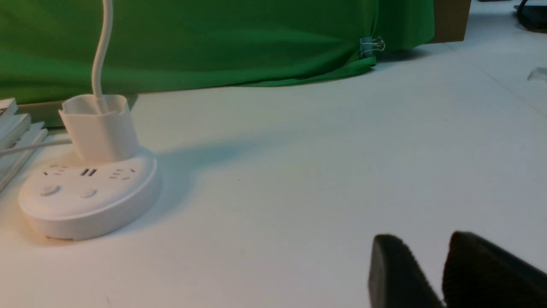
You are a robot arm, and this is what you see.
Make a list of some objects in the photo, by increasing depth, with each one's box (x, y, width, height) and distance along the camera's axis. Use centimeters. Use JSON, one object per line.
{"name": "round white power strip", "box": [19, 147, 143, 93], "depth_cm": 36.1}
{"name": "white power adapter", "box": [19, 0, 143, 240], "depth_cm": 38.0}
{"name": "green cloth", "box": [0, 0, 433, 104], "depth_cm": 59.5}
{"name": "clear plastic object", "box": [527, 68, 20, 15], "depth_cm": 59.7}
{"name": "brown cardboard box", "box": [430, 0, 41, 43], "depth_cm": 72.1}
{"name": "black plastic object", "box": [516, 0, 31, 33], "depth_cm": 80.0}

